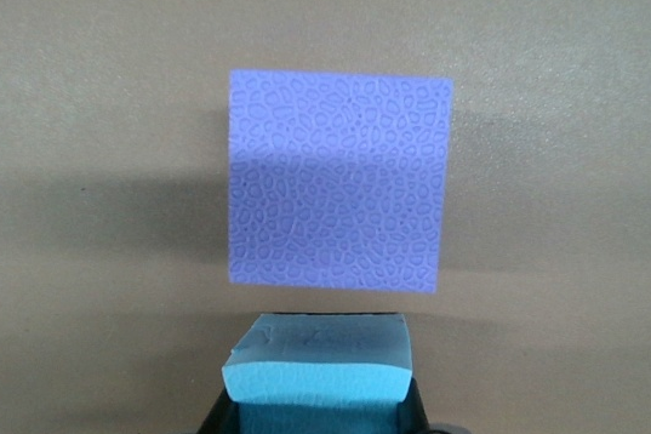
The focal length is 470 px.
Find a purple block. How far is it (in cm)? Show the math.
Pixel: (340, 153)
Endpoints: (229, 175), (442, 186)
Apparent size = sqrt((442 - 229)^2 + (186 - 175)^2) = 213 px
Physical size ≈ 6.1 cm
Distance from the camera = focal length * physical size / apparent size = 470 * 6.1 / 213 = 13.5 cm
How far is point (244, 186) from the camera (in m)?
0.134
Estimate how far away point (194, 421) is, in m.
0.201
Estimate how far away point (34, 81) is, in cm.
17.8
